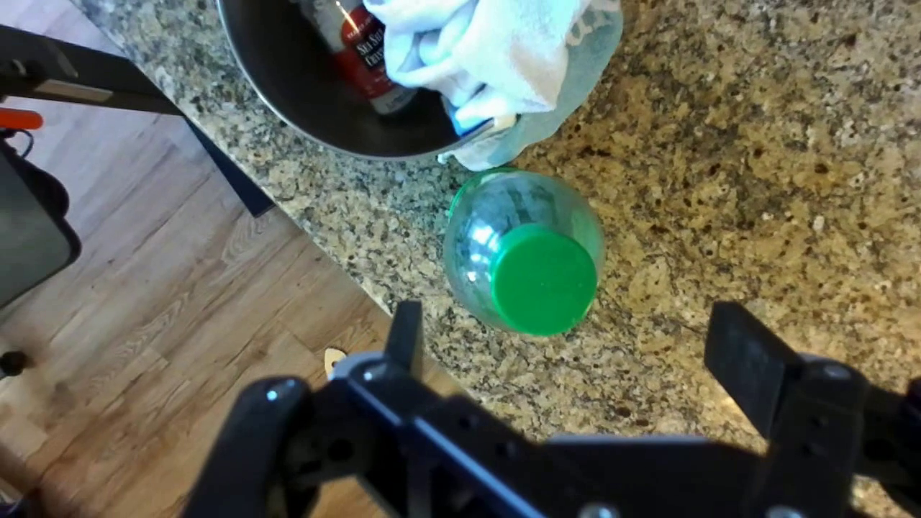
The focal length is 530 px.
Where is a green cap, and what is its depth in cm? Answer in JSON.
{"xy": [545, 278], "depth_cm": 20.3}
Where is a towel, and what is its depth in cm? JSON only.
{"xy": [513, 73], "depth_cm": 27.1}
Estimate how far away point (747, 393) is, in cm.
13.6
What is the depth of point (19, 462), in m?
1.502
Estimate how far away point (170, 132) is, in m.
1.303
